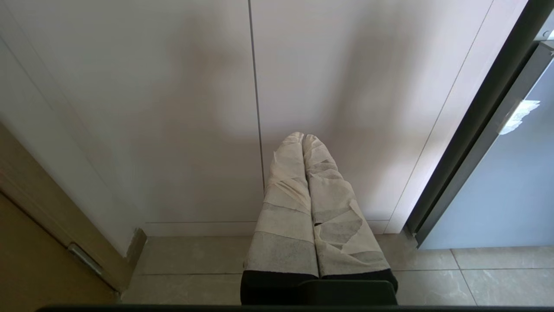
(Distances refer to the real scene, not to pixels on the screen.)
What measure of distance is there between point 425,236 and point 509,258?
351 millimetres

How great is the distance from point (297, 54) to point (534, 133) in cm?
58.1

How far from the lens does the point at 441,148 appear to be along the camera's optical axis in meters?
0.800

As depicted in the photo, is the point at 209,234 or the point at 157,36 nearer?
the point at 157,36

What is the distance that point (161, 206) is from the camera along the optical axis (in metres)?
0.964

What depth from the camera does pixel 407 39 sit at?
1.877ft

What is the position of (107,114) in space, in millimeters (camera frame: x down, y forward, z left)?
(-103, 680, 404)

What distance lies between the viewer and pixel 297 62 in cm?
60.2

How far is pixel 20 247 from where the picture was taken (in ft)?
1.910

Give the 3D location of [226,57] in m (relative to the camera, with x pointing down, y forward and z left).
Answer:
(-0.207, 0.591, 0.103)

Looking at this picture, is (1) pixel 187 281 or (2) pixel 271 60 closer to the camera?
(2) pixel 271 60

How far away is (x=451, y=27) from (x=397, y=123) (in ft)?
0.799

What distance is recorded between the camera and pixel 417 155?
32.10 inches

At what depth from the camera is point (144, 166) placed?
81.6cm

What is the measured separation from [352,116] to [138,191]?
0.686 meters

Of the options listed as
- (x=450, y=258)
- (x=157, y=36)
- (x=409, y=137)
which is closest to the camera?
(x=157, y=36)

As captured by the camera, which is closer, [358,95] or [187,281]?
[358,95]

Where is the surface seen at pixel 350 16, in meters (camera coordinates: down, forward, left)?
(-0.267, 0.537, -0.141)

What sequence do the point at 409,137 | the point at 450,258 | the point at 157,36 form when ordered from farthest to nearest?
the point at 450,258 → the point at 409,137 → the point at 157,36

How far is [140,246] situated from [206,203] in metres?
0.353

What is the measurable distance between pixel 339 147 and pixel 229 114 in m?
0.315

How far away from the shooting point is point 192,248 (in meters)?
1.092

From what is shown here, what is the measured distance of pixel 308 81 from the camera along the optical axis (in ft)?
2.086
